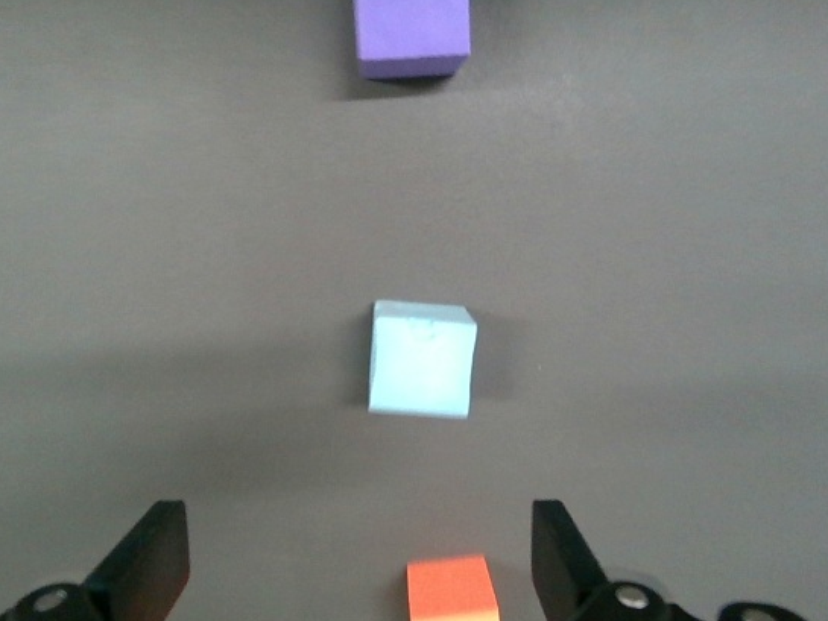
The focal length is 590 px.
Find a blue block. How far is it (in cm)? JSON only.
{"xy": [423, 360], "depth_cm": 35.2}
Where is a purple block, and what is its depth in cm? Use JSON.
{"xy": [410, 9], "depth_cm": 31.5}
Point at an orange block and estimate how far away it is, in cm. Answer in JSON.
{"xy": [453, 615], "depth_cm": 39.6}
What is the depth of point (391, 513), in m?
0.442
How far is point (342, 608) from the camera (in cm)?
45.9
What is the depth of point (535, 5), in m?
0.369
